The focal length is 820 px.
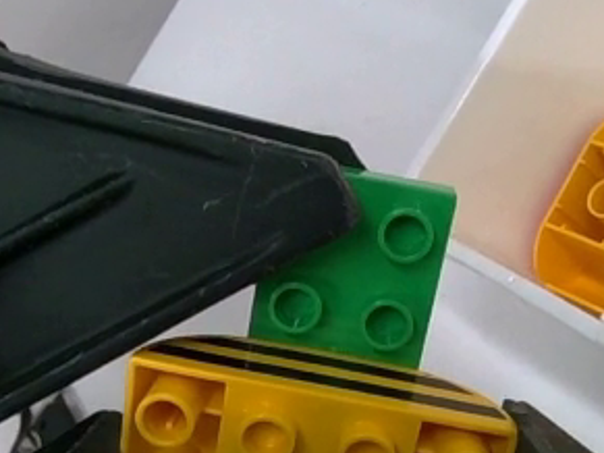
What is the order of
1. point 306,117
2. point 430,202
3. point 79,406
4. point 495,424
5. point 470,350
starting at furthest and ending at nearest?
point 79,406
point 306,117
point 470,350
point 430,202
point 495,424

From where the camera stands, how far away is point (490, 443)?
0.120m

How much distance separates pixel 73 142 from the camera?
132 millimetres

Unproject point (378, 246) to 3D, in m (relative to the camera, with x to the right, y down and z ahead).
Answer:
(0.013, 0.004, 0.140)

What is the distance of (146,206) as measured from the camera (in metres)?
0.132

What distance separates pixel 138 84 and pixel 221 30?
8.2 cm

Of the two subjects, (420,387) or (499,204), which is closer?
(420,387)

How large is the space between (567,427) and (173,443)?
19.4 cm

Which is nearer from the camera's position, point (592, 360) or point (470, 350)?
point (592, 360)

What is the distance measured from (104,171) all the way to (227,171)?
1.9 cm

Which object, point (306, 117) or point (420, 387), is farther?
point (306, 117)

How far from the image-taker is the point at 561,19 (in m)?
0.244

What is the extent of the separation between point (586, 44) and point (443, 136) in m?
0.056

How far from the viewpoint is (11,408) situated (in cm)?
12.9

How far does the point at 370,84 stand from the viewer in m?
0.412

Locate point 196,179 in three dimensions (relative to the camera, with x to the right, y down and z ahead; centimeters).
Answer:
(-1.6, -0.7, 13.1)

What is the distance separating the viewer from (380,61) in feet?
1.352

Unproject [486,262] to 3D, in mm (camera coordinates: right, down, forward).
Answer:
(48, 10, 212)

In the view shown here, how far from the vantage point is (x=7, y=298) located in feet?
0.445

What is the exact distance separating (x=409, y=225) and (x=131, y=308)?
0.048 meters

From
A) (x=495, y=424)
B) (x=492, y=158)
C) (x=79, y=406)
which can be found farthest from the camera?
(x=79, y=406)

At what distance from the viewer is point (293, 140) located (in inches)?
5.96

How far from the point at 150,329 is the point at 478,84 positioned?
0.142 metres
